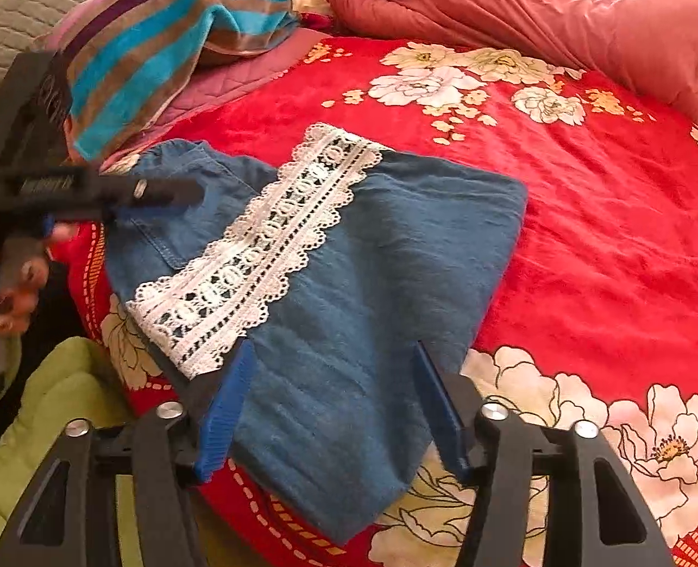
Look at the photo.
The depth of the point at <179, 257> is 0.222 metres.
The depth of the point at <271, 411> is 0.147 metres.
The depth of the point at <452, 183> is 0.216 metres.
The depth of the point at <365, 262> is 0.194 metres.
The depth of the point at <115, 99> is 0.401 metres.
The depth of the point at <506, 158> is 0.266 metres.
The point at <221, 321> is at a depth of 0.179 metres.
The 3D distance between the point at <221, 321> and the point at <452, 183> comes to 0.173 metres.
